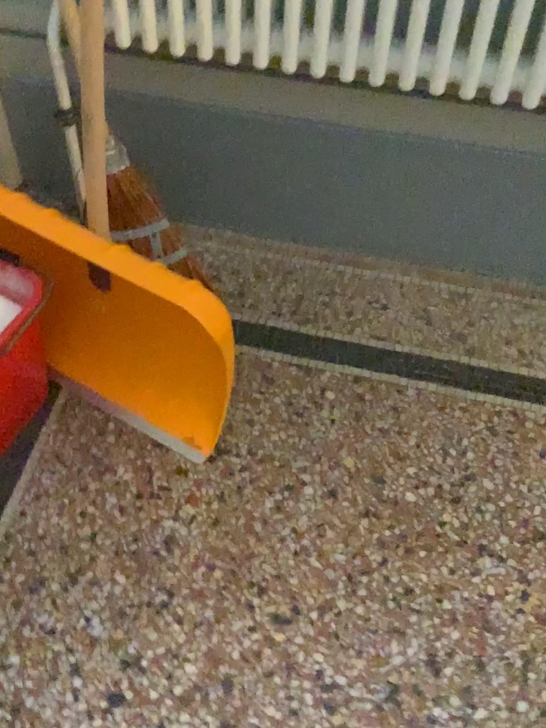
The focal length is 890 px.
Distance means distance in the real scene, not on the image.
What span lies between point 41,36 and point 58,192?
1.12 ft

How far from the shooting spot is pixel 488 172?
1531 millimetres

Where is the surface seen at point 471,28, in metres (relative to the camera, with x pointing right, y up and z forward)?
(0.29, 0.49, 1.29)

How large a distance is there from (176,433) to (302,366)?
0.86 feet

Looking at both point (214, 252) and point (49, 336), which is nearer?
point (49, 336)

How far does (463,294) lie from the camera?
171 centimetres

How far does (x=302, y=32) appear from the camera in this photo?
1.35 m

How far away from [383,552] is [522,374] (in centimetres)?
43

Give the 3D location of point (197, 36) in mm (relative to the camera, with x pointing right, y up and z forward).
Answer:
(-120, 518, 1390)

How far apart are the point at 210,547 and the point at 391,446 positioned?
0.35m

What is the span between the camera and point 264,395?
1554 mm

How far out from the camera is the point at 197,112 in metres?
1.58

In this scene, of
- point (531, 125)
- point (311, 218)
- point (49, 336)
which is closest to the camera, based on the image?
point (531, 125)

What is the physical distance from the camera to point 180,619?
1.31 meters

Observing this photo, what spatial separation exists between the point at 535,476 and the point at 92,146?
0.87 meters

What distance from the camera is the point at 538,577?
4.46 ft

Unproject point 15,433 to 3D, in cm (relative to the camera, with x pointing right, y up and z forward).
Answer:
(-44, -12, 150)

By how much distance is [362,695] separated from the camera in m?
1.25

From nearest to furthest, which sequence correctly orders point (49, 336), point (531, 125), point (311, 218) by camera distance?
point (531, 125) → point (49, 336) → point (311, 218)

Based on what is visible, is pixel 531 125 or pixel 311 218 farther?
pixel 311 218

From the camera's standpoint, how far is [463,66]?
53.5 inches

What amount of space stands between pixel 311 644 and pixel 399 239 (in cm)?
77
